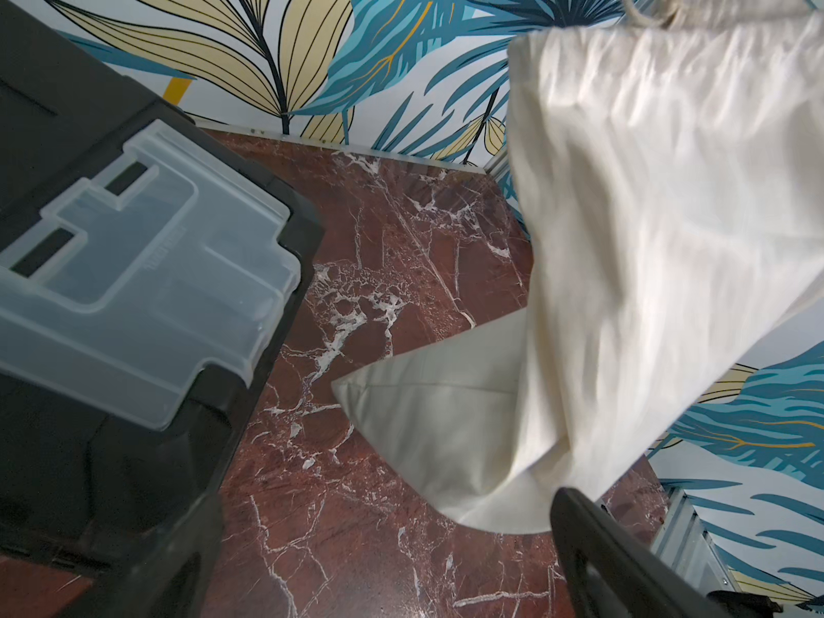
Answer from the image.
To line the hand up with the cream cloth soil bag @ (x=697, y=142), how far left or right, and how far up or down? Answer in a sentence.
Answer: For a straight-on approach to the cream cloth soil bag, shift the end effector 10.0 cm to the right and 8.2 cm up.
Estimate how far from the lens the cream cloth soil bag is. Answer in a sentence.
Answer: From the lens, the cream cloth soil bag is about 11.2 cm away.
